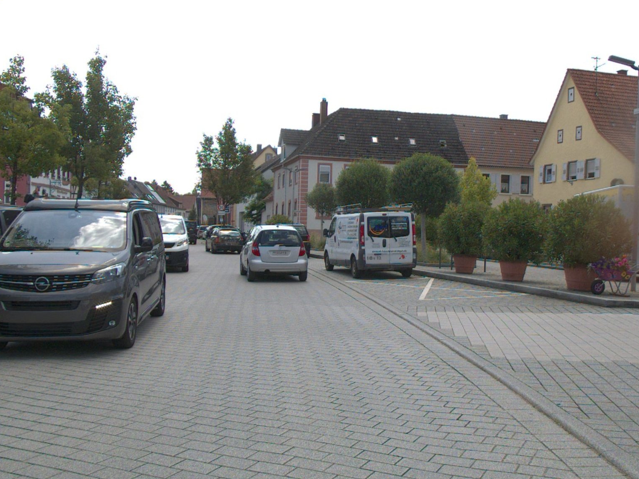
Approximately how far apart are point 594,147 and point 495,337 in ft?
130

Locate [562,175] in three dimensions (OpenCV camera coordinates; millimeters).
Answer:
(17734, -4449, 48565)

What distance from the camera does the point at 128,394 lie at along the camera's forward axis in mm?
6709

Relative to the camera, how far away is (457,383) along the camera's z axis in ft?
23.3

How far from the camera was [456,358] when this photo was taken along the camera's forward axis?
27.4 feet

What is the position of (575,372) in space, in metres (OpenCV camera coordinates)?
(2.88, 1.43, 7.51)

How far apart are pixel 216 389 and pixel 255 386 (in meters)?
0.44

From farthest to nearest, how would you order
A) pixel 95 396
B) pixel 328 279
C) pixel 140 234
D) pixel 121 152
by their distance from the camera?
pixel 121 152, pixel 328 279, pixel 140 234, pixel 95 396

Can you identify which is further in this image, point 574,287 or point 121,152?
point 121,152

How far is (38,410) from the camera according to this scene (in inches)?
241

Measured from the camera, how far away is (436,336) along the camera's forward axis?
1005cm

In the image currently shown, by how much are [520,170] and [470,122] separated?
6.71 meters

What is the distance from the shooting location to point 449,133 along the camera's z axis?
60819mm

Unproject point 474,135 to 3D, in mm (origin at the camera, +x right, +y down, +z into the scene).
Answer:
(14211, -9114, 61432)

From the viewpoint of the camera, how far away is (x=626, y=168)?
139 ft

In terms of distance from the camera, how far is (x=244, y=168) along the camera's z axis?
58.3 m

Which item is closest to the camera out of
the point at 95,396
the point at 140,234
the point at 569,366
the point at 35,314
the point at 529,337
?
the point at 95,396

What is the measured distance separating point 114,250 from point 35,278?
3.72ft

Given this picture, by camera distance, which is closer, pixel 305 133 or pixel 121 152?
pixel 121 152

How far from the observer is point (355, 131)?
59477 mm

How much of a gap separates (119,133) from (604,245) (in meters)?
15.8

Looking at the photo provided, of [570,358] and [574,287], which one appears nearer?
[570,358]

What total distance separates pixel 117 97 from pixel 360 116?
131 feet
